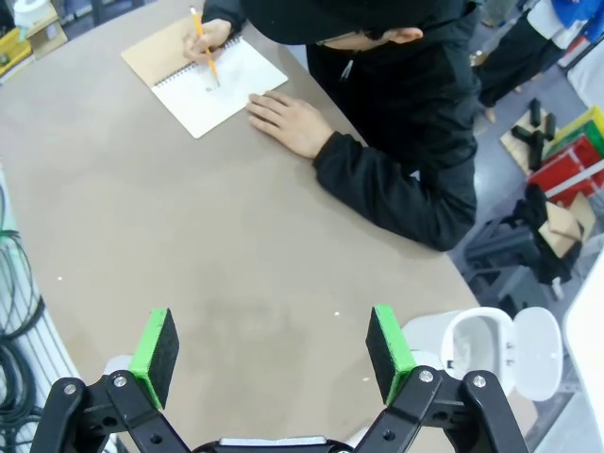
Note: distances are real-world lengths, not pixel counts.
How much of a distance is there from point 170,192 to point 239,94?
0.214m

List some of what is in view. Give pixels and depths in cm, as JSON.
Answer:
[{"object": "notebook", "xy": [204, 81], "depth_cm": 55.8}, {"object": "bin", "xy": [481, 344], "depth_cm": 44.8}]

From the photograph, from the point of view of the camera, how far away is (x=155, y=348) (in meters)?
0.105

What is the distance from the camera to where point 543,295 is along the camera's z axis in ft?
3.764

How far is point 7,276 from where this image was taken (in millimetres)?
516

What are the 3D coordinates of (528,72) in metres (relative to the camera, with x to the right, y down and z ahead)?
(1.172, -0.840, 1.360)

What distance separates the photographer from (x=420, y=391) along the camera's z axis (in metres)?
0.087

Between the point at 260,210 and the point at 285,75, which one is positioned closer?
the point at 260,210

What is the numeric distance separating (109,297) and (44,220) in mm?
177

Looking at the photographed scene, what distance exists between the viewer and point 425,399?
0.084 m

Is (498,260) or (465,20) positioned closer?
(465,20)

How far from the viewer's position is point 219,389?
1.417 feet

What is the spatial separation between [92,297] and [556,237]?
4.975 feet

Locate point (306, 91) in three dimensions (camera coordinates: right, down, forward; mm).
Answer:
(7, -263, 593)

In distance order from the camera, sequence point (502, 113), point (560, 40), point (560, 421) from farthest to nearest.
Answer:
point (502, 113) > point (560, 421) > point (560, 40)

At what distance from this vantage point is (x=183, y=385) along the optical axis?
42.4 centimetres

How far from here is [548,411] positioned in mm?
1463

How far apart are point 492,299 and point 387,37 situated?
3.394 ft
